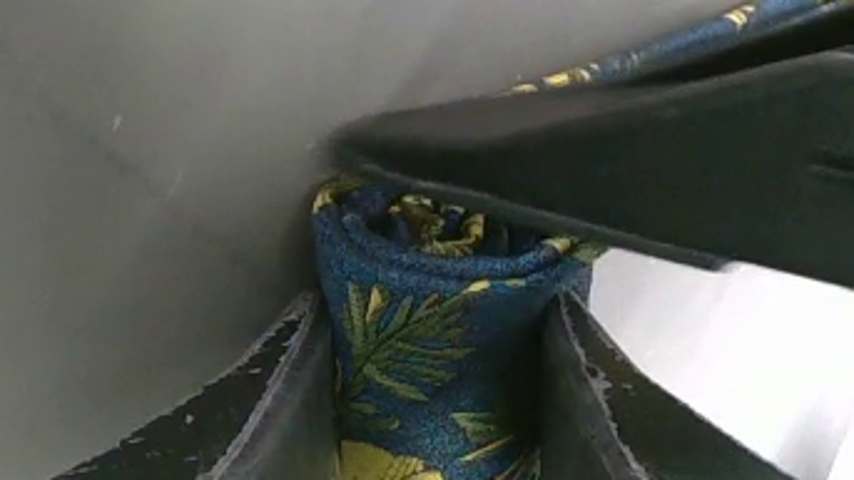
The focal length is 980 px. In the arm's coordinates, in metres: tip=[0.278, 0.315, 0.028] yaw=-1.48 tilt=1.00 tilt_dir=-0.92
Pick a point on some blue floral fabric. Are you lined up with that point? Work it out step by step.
Blue floral fabric: at (441, 289)
Where the gripper would land if lowered vertically: (357, 272)
Offset right in the picture ≈ -0.016 m, after correcting for the viewing angle (in raw pixels, the point is right of the landing spot)
Offset up in the picture ≈ 0.014 m
Picture right, in the arm's axes = (cos(yaw), sin(yaw)) = (cos(-1.48), sin(-1.48)) = (0.091, -0.996)
Picture up, in the arm's axes = (-sin(yaw), cos(yaw)) = (0.996, 0.091)
Move = offset right × picture right + offset up × picture up = -0.016 × (0.091, -0.996) + 0.014 × (0.996, 0.091) = (0.012, 0.017) m
Goal = tip + move = (0.278, 0.315) + (0.012, 0.017) = (0.290, 0.332) m
Distance to move = √(0.012² + 0.017²) = 0.021 m
Lined up (within 0.02 m)? 0.021 ≥ 0.02, so no
